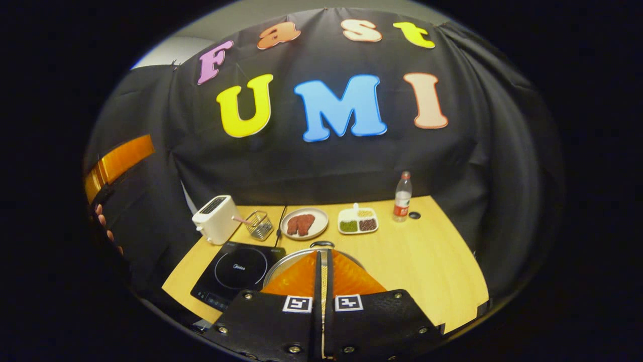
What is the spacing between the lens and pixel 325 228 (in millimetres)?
626

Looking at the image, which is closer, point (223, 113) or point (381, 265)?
point (381, 265)

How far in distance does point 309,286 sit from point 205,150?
0.898m

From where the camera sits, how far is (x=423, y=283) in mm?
311

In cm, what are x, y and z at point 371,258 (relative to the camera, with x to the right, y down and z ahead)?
(16.2, 27.5, 46.6)

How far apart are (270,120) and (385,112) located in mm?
479

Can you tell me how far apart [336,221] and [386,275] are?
0.349 meters

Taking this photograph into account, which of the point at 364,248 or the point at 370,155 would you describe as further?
the point at 370,155

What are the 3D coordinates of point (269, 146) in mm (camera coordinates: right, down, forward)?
(-237, -194, 669)

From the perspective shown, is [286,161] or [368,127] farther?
[286,161]

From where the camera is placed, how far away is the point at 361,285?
82 mm

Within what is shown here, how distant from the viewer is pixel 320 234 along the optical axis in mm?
622

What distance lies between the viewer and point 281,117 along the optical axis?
604 millimetres

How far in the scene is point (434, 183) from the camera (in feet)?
2.156

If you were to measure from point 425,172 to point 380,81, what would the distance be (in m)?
0.497

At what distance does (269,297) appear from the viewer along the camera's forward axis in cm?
6.1

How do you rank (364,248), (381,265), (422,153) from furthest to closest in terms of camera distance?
(422,153) > (364,248) > (381,265)

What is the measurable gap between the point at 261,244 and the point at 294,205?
12.15 inches

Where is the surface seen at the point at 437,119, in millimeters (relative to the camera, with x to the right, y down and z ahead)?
(495, -319, 509)

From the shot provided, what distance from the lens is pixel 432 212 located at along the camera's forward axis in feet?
1.947

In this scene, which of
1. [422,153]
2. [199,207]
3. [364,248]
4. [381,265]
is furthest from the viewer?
[199,207]

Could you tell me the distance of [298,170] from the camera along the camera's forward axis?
2.355 feet

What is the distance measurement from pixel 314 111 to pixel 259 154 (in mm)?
331
